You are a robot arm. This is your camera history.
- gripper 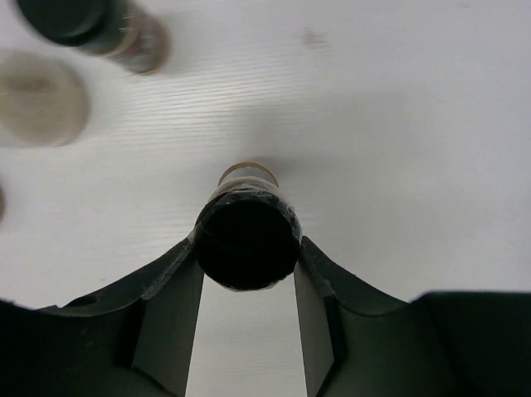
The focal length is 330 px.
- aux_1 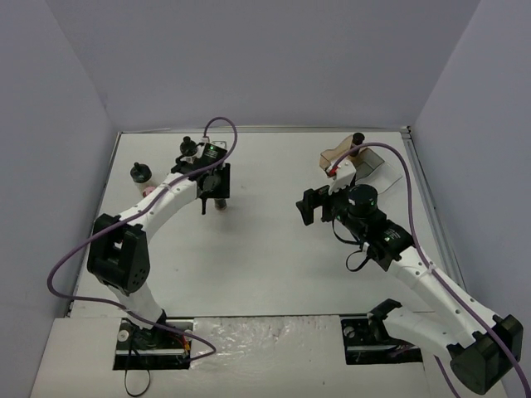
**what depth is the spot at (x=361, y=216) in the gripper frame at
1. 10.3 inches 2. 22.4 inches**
1

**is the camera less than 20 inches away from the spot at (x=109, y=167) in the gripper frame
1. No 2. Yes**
2

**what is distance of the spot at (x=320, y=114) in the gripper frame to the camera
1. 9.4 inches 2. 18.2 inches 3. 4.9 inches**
1

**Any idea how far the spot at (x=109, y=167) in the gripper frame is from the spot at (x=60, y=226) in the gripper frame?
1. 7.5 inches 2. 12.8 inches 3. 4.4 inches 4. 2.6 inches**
4

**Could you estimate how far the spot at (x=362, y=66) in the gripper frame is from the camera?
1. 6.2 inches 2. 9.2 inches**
2

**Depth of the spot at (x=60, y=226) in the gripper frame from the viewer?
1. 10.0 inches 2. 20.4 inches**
1

